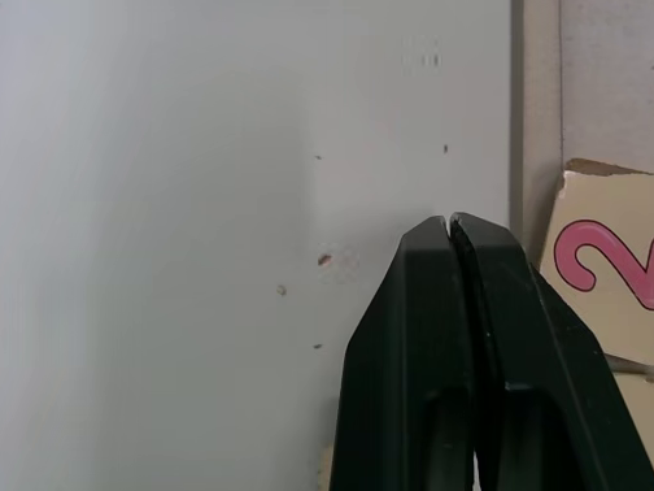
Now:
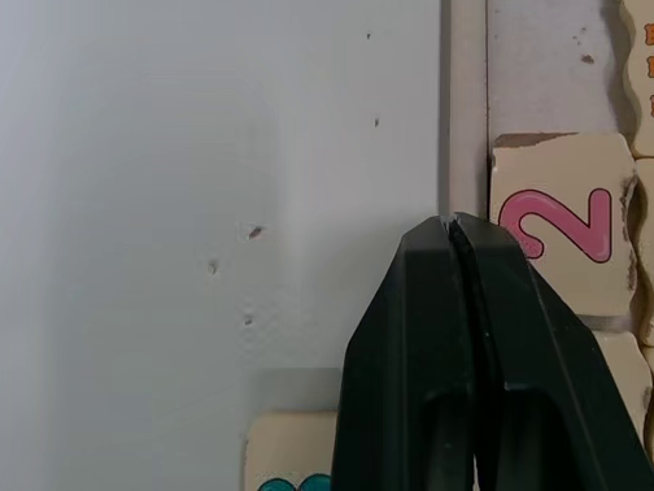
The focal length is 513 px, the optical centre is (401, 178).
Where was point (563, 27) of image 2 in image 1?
[642, 58]
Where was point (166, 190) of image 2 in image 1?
[234, 214]
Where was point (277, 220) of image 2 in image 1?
[345, 248]
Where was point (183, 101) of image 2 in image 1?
[250, 126]
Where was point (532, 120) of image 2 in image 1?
[609, 153]
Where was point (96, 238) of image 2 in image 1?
[165, 260]
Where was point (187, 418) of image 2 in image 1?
[256, 444]
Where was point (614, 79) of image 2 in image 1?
out of view
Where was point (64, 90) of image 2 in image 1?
[133, 112]
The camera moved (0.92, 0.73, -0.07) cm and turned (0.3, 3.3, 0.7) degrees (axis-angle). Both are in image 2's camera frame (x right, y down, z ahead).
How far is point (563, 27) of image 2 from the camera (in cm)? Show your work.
Match in image 1: (642, 58)
Lens distortion: small
Corrected for the turn = (642, 58) rotated by (-0.3, -3.3, -0.7) degrees = (605, 61)
Disparity in x = 605 - 563 = 42 px
Pixels from centre = 605 - 401 = 204 px
Depth = (focal length × move right - pixels from centre × move ahead) / disparity = (513 × 0.92 - 204 × (-0.07)) / 42 = (471.96 - (-14.28)) / 42 = 486.24 / 42 = 11.6 cm
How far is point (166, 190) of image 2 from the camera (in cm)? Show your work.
Match in image 1: (234, 214)
Lens distortion: small
Corrected for the turn = (234, 214) rotated by (-0.3, -3.3, -0.7) degrees = (201, 220)
Disparity in x = 201 - 166 = 35 px
Pixels from centre = 201 - 401 = -200 px
Depth = (focal length × move right - pixels from centre × move ahead) / disparity = (513 × 0.92 - (-200) × (-0.07)) / 35 = (471.96 - 14) / 35 = 457.96 / 35 = 13.1 cm
